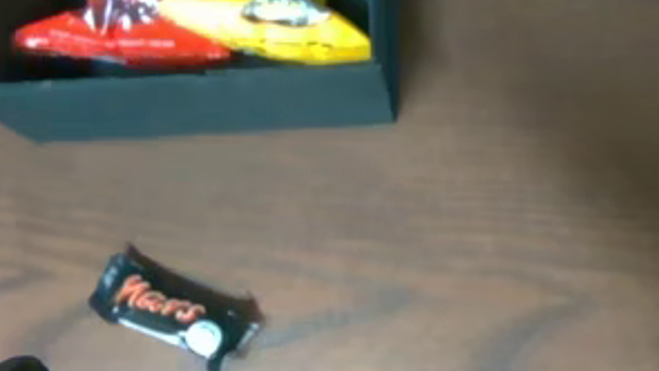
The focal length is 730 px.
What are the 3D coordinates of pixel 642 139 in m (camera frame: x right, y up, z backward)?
(0.165, 0.024, -0.365)

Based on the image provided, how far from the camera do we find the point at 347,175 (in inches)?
15.26

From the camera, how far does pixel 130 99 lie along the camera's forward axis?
0.36 m

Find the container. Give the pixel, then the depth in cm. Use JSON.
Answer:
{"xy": [177, 99], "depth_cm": 35.8}

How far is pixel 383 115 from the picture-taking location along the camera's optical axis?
0.38 m

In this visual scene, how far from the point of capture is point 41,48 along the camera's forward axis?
1.242ft

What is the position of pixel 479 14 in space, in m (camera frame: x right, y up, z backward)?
(0.085, 0.096, -0.398)

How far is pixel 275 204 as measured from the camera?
390 millimetres

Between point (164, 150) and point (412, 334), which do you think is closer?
point (412, 334)

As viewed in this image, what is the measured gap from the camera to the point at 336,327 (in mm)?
369

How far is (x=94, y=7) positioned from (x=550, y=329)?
280 millimetres

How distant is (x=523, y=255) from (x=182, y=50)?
201 mm

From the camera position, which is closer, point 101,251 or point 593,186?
point 593,186

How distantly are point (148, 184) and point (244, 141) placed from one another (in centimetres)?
5.7

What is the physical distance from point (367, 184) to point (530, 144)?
8.9 cm

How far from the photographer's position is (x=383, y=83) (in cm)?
34.2

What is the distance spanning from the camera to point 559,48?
0.39 metres

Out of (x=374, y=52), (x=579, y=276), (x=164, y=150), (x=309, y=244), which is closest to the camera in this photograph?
(x=374, y=52)
